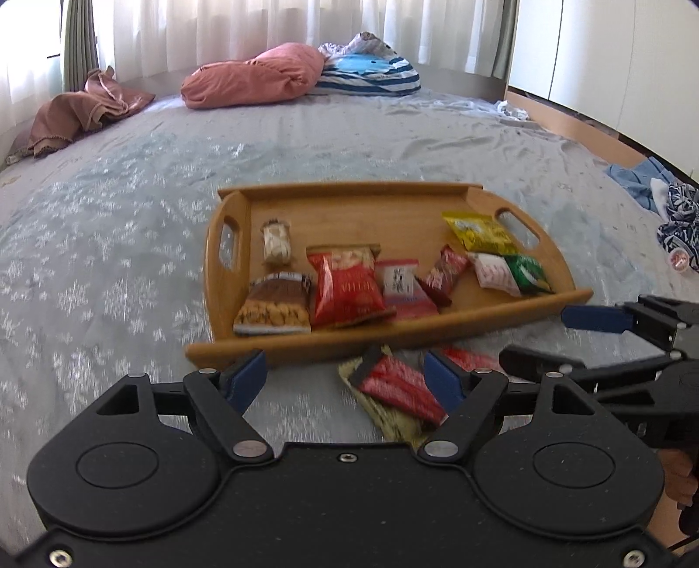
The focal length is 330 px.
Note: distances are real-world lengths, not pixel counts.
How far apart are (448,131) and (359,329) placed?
0.771m

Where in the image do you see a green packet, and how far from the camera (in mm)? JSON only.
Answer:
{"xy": [529, 273], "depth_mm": 278}

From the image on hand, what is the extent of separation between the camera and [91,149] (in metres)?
0.656

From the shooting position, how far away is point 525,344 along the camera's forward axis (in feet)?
0.810

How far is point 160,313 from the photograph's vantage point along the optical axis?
0.788ft

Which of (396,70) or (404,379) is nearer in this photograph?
(404,379)

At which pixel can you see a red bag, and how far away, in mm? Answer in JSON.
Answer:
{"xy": [345, 289], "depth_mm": 231}

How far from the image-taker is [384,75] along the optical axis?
1.146 metres

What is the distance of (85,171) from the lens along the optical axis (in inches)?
19.41

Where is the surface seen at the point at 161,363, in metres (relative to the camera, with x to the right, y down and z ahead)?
(-0.136, 0.064, 0.204)

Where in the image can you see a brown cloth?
(79, 109)

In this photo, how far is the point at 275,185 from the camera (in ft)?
1.286

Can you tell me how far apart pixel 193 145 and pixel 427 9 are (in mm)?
1477

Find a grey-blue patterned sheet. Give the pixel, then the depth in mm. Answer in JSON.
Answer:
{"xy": [109, 245], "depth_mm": 302}

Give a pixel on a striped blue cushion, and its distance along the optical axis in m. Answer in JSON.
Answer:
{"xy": [370, 77], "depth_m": 1.137}

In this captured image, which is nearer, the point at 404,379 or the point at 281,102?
the point at 404,379

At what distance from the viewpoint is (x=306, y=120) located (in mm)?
774

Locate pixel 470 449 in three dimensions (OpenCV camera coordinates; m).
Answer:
(0.027, 0.038, 0.060)

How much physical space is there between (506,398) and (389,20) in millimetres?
1785

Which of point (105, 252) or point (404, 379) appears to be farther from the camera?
point (105, 252)

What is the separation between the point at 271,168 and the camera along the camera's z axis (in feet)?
1.598

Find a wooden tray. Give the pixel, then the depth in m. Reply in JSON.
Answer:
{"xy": [393, 206], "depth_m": 0.406}

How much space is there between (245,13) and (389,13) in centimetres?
71.2
